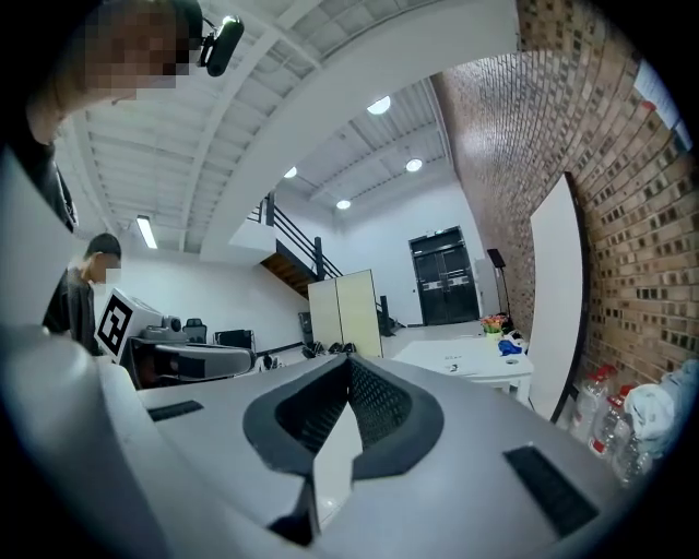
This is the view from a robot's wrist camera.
Question: What is the distance between the camera and the table @ [463, 356] (feet)? Roughly is fine. Don't guess: give "NOT_FOUND" if it isn't shown.
Answer: 3

